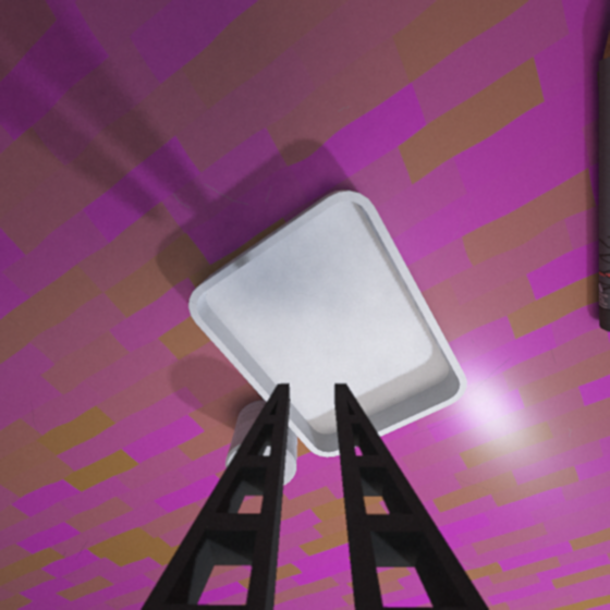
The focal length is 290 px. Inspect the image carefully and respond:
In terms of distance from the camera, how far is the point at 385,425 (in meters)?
0.167

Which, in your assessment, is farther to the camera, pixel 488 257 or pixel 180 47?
pixel 488 257

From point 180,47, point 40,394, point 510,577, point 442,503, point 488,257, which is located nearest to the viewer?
point 180,47

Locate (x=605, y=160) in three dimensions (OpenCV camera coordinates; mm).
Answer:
(123, -59, 120)

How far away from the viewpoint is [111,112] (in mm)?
120

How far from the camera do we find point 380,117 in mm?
120

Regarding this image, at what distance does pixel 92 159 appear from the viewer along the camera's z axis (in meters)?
0.127

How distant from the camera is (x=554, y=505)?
0.216 metres

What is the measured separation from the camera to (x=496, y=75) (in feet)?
0.375

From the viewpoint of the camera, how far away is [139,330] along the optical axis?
160mm

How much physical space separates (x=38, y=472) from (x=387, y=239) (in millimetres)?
278

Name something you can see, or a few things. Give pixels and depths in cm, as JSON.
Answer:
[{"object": "tray", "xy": [330, 321], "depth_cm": 15.4}]

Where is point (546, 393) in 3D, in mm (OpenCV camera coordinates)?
(145, 53, 175)

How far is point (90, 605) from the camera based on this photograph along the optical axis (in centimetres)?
27.7

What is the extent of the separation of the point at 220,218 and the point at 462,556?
1.047 ft

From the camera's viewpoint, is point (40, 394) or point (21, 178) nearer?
point (21, 178)

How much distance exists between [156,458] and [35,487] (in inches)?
3.89

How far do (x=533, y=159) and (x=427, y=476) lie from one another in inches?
7.86
